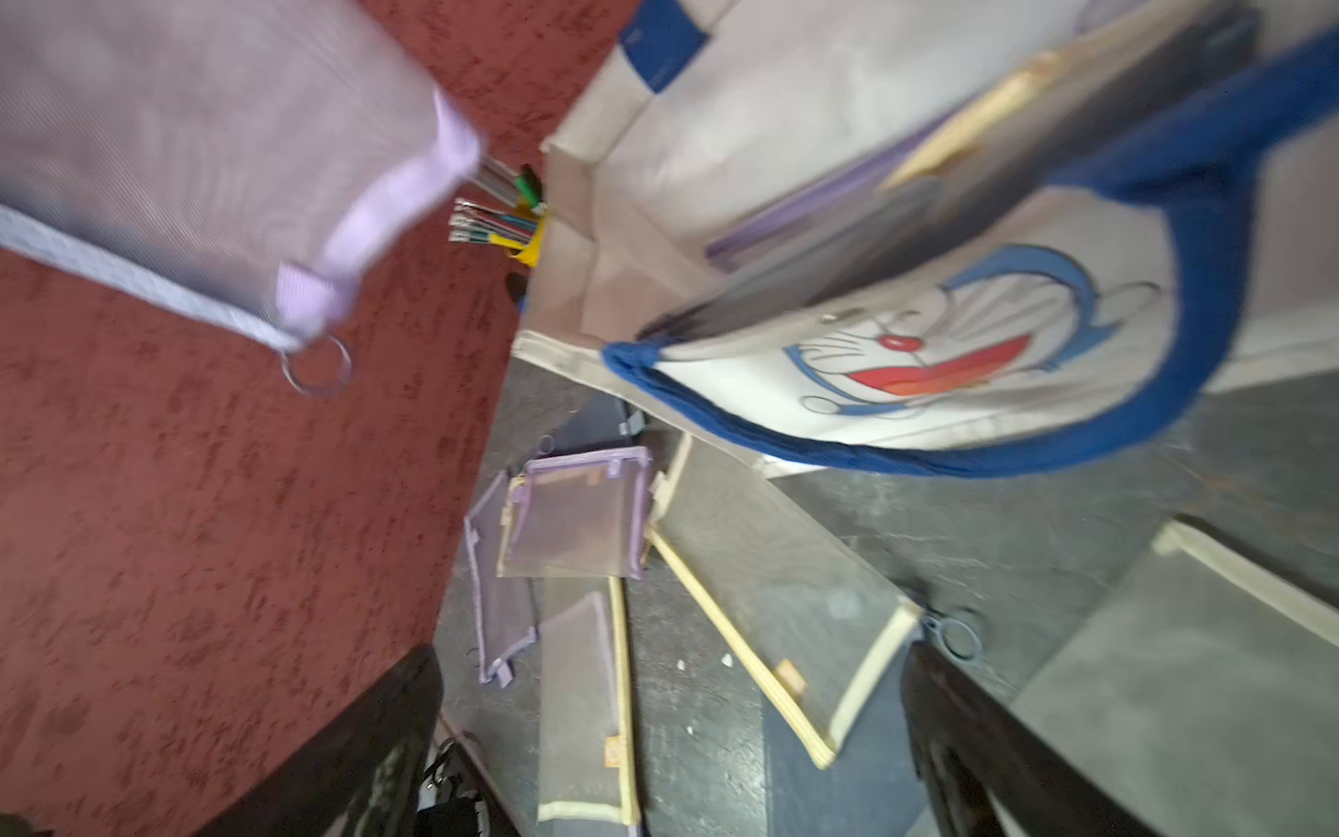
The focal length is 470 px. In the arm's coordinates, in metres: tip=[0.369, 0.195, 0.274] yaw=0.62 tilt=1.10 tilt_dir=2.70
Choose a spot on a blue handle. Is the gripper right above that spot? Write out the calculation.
Blue handle: at (1194, 289)
Where the gripper would land: (978, 656)
Offset right in the image ≈ 0.104 m
Offset up in the image ≈ 0.083 m
Image right, in the arm's axes = (cos(yaw), sin(yaw)) = (cos(0.62), sin(0.62)) = (0.814, 0.581)
Image up, in the arm's axes = (-sin(yaw), cos(yaw)) = (-0.581, 0.814)
Move = offset right × image right + offset up × image up = 0.104 × (0.814, 0.581) + 0.083 × (-0.581, 0.814) = (0.036, 0.128) m
Goal = tip + move = (0.369, 0.195) + (0.036, 0.128) = (0.405, 0.323) m
Length of the move = √(0.036² + 0.128²) = 0.133 m
Lined up (within 0.02 m)? 0.133 ≥ 0.02, so no
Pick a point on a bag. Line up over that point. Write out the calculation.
Bag: at (725, 181)
Where the gripper would land: (978, 656)
Offset right in the image ≈ -0.054 m
Offset up in the image ≈ 0.267 m
Image right, in the arm's axes = (cos(yaw), sin(yaw)) = (cos(0.62), sin(0.62)) = (0.814, 0.581)
Image up, in the arm's axes = (-sin(yaw), cos(yaw)) = (-0.581, 0.814)
Move = offset right × image right + offset up × image up = -0.054 × (0.814, 0.581) + 0.267 × (-0.581, 0.814) = (-0.199, 0.186) m
Goal = tip + move = (0.369, 0.195) + (-0.199, 0.186) = (0.170, 0.381) m
Length of the move = √((-0.199)² + 0.186²) = 0.272 m
Already lined up (within 0.02 m)? 0.272 ≥ 0.02, so no
